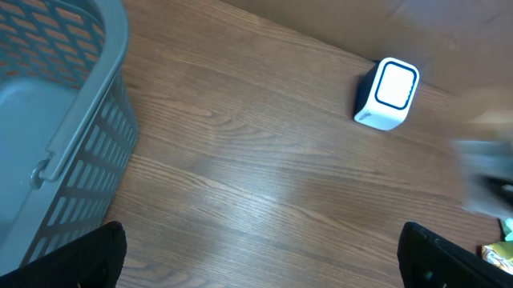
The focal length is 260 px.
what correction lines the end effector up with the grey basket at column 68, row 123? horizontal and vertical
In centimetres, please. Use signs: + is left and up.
14.2, 0.1
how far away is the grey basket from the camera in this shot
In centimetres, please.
19.5
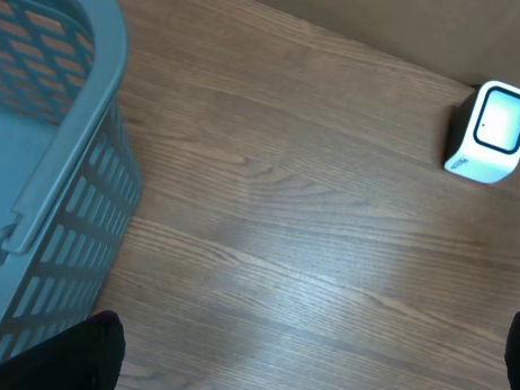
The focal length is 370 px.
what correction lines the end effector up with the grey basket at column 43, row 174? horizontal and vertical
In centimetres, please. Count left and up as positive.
14.2, 0.1
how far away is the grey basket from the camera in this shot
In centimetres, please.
19.4
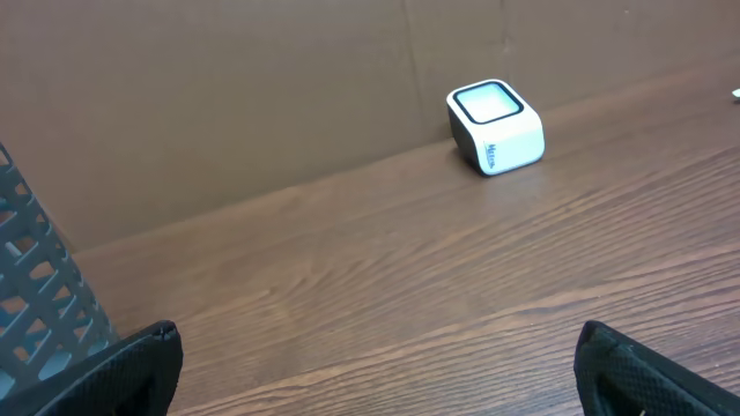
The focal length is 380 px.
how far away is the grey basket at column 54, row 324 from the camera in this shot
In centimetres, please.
23.8
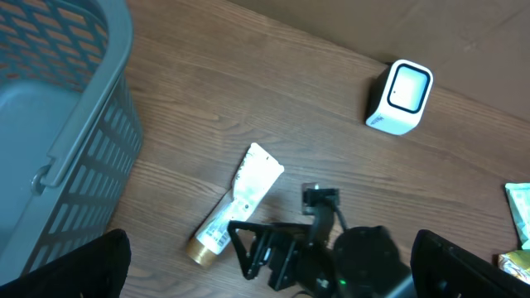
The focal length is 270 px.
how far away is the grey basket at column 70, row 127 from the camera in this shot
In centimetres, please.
19.5
